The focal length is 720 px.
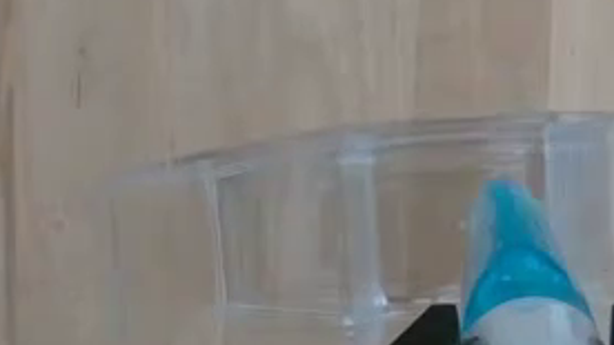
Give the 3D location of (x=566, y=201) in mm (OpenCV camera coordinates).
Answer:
(93, 10, 244)

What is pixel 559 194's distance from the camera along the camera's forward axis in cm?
24.4

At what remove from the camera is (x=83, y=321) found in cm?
27.5

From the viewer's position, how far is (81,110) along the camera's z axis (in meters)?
0.272

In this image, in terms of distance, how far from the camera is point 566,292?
0.096 meters

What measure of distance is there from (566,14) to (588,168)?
0.180 ft

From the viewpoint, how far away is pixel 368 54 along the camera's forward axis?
0.254 meters

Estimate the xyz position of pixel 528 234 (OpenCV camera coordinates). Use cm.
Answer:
(4.0, 1.1, 12.3)

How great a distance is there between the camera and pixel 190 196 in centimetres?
26.7

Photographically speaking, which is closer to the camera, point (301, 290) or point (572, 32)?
point (572, 32)

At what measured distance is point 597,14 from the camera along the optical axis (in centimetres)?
23.9

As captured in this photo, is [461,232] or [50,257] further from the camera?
[50,257]

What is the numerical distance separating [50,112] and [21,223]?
41 millimetres

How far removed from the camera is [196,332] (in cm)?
26.8

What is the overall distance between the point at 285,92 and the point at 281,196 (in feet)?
0.120

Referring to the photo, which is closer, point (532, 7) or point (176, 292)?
point (532, 7)

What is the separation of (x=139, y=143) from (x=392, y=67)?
0.303 feet
